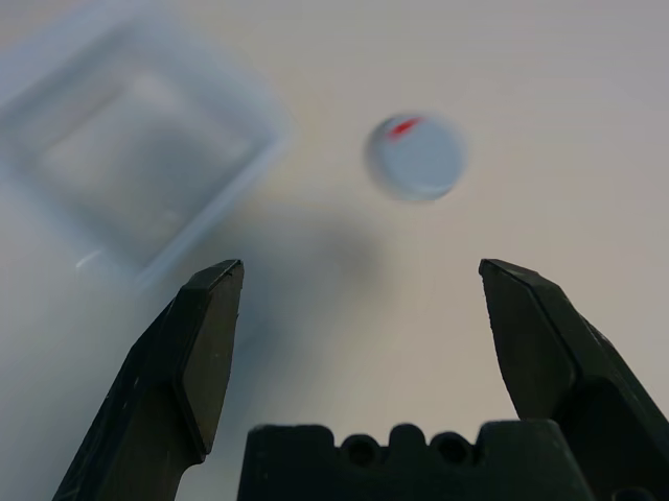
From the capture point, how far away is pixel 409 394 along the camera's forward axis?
177mm

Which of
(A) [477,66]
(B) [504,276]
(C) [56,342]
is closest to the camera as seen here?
(B) [504,276]

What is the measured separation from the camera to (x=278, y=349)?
0.588ft

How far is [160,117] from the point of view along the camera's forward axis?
0.694 feet

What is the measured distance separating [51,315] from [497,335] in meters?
0.175

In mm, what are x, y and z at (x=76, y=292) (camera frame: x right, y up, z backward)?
(-110, -19, -178)

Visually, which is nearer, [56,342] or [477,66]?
[56,342]

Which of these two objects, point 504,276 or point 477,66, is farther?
point 477,66

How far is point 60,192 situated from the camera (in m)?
0.193

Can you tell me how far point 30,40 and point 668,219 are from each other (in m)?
0.347

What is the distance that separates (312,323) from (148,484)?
115 mm

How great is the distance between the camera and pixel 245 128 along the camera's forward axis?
0.214 meters

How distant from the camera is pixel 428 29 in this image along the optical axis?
0.790 ft

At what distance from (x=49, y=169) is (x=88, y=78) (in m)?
0.054

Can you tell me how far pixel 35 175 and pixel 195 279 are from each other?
5.66 inches

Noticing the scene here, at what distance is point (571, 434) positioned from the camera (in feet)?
0.264

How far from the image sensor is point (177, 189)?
20.1 centimetres

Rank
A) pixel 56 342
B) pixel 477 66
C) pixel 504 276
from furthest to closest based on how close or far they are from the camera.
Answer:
pixel 477 66 → pixel 56 342 → pixel 504 276

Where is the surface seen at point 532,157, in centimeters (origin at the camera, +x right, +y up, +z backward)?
(10.9, 5.0, -21.9)

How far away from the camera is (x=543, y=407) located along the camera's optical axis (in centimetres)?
8.5

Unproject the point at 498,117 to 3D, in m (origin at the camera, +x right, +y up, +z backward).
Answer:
(0.093, 0.073, -0.225)

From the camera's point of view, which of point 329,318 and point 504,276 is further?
point 329,318

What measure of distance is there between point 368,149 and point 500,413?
0.460 ft
